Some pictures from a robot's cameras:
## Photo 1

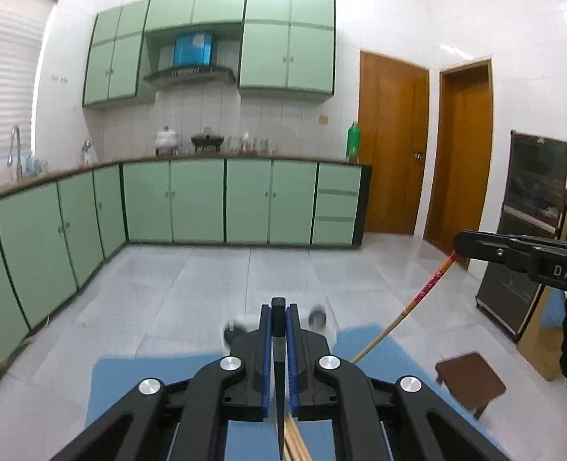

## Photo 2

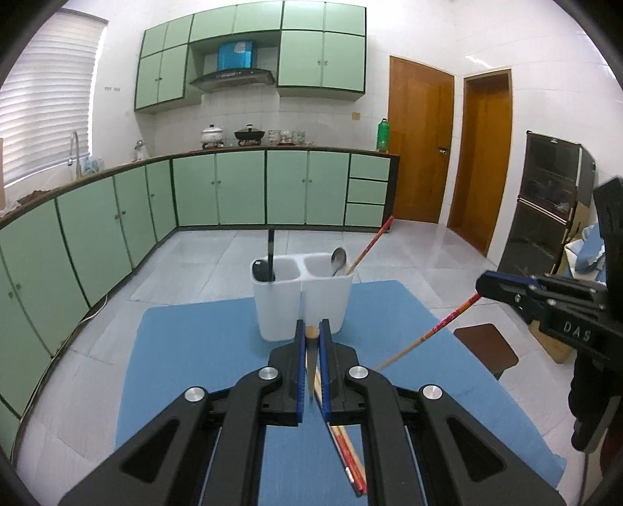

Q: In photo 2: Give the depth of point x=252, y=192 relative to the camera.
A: 6.7 feet.
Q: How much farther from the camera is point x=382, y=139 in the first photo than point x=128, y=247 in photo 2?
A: 4.0 feet.
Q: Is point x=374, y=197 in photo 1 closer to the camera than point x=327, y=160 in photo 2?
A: No.
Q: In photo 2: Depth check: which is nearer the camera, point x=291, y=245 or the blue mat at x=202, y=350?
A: The blue mat at x=202, y=350.
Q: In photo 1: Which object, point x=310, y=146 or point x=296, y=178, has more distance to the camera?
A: Point x=310, y=146.
